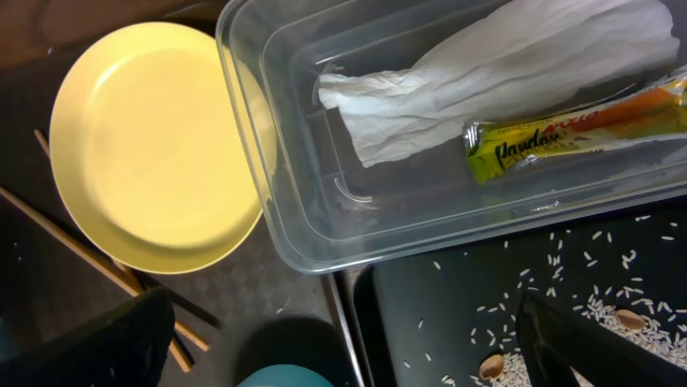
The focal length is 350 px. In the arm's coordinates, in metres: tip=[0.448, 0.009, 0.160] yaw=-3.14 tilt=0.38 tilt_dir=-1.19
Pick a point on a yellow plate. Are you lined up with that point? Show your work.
Yellow plate: pixel (156, 187)
Where the gripper would land: (362, 257)
Error right in the picture ≈ -0.177 m
Error up in the picture ≈ 0.024 m
Picture right, in the arm's axes = (cos(yaw), sin(yaw)) = (cos(-3.14), sin(-3.14)) = (-1.000, -0.002)
Picture up, in the arm's axes = (-sin(yaw), cos(yaw)) = (0.002, -1.000)
Move = error right · picture right + error up · picture up = -0.177 · (-1.000, -0.002) + 0.024 · (0.002, -1.000) = (0.177, -0.024) m
Goal = tip + move = (0.448, 0.009) + (0.177, -0.024) = (0.625, -0.015) m
Distance to move = √(0.177² + (-0.024)²) = 0.179 m
Lined up (within 0.02 m)? 0.179 ≥ 0.02, so no
